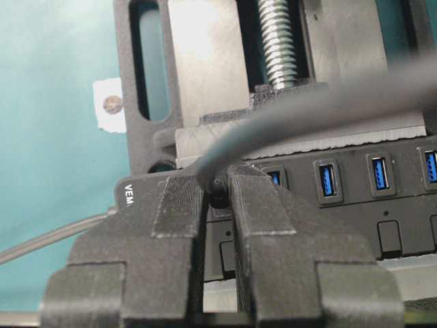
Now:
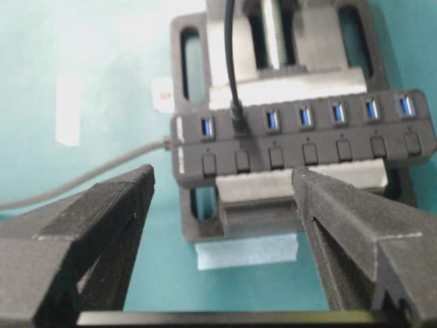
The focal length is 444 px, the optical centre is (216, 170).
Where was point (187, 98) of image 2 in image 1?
[145, 114]
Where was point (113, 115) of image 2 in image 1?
[39, 138]
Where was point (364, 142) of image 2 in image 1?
[422, 223]
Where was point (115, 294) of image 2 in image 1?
on the gripper
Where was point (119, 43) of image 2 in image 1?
[40, 21]
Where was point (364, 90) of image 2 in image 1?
[423, 133]
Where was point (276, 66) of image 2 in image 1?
[280, 82]
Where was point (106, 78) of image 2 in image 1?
[25, 80]
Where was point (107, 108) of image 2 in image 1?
[30, 129]
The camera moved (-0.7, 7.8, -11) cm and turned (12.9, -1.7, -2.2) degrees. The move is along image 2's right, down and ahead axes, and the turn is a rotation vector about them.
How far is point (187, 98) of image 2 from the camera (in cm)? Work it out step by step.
Same point in image 1: (145, 114)
Lens distortion: small
Without the rotation = (145, 114) rotated by (-12.9, 1.7, 2.2) degrees = (159, 212)
Parallax in y = 212 − 98 = 114 px
Pixels from centre = 212 − 170 = 42 px
Depth = (focal length × move down − pixels from centre × move ahead) ÷ parallax = (444 × 7.8 − 42 × (-11)) ÷ 114 = (3463.2 − (-462)) ÷ 114 = 3925.2 ÷ 114 = 34.4 cm
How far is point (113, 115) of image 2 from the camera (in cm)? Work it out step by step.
Same point in image 1: (39, 138)
Lens distortion: small
Without the rotation = (39, 138) rotated by (-12.9, 1.7, 2.2) degrees = (52, 232)
Parallax in y = 232 − 115 = 117 px
Pixels from centre = 232 − 170 = 62 px
Depth = (focal length × move down − pixels from centre × move ahead) ÷ parallax = (444 × 7.8 − 62 × (-11)) ÷ 117 = (3463.2 − (-682)) ÷ 117 = 4145.2 ÷ 117 = 35.4 cm
